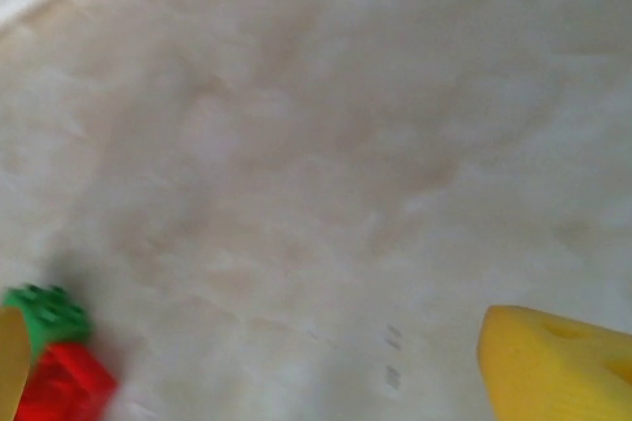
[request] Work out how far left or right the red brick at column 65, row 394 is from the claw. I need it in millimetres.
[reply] About 79mm to the left, I think.
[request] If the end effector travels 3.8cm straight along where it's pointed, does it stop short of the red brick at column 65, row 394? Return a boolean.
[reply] true
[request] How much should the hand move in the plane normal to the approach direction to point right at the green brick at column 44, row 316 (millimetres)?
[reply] Go 92mm to the left and 96mm down.
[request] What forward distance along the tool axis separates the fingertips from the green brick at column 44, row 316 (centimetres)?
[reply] 10.0cm more.
